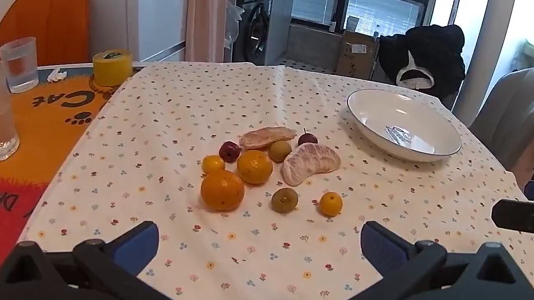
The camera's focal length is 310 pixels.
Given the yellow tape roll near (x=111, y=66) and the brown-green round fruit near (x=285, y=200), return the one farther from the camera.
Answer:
The yellow tape roll is farther.
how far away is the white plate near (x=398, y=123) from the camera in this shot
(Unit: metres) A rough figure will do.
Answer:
About 0.51 metres.
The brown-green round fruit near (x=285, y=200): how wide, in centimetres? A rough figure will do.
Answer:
Best guess: 3 centimetres.
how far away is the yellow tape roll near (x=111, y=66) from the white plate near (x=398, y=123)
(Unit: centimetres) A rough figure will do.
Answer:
53 centimetres
